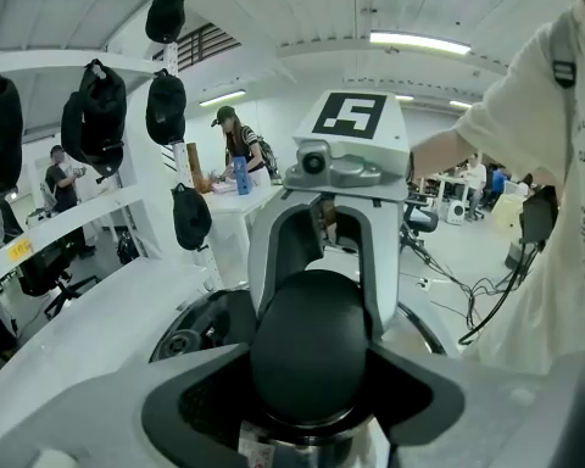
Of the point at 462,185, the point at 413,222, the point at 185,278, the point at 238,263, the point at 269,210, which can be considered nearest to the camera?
the point at 269,210

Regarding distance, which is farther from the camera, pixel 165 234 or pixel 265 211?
pixel 165 234

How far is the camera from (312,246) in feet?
0.551

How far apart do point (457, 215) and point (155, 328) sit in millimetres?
3913

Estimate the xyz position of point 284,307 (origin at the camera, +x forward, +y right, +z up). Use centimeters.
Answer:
(10.3, -0.5, -4.4)

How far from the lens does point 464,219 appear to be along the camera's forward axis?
105.49 inches

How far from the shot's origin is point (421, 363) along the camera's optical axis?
58 millimetres

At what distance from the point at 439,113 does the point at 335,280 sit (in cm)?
625.8

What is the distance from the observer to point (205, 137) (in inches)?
163.33

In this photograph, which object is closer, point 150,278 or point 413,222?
point 150,278

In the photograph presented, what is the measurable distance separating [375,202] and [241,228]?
1.147 meters

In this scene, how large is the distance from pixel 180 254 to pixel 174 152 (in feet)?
2.441

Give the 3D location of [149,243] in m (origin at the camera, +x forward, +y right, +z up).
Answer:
(0.963, -0.855, -0.038)

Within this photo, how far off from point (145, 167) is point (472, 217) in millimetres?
4759

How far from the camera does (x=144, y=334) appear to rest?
0.481 m

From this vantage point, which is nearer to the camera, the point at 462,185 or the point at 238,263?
the point at 238,263

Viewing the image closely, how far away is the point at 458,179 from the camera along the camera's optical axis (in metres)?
2.531

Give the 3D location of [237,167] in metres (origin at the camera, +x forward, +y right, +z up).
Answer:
(1.453, -0.450, 0.541)

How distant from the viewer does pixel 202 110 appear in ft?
12.867

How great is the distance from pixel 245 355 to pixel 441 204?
418.4cm

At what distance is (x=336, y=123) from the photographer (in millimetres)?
132

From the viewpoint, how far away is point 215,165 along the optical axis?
4.355m

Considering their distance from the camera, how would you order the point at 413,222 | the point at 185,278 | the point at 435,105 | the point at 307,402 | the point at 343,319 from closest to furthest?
1. the point at 307,402
2. the point at 343,319
3. the point at 185,278
4. the point at 413,222
5. the point at 435,105
